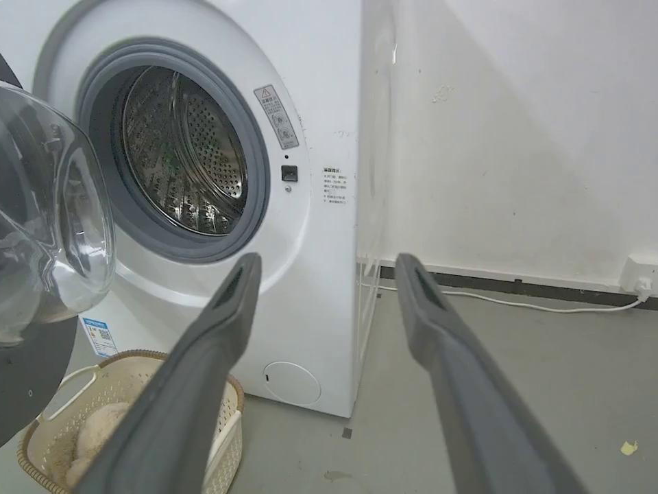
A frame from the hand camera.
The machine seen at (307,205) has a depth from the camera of 465 millimetres.
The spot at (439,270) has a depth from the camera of 1008 millimetres.
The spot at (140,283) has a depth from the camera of 614 millimetres.
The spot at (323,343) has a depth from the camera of 550 millimetres.
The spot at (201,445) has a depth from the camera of 66 millimetres.
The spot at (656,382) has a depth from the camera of 706 millimetres.
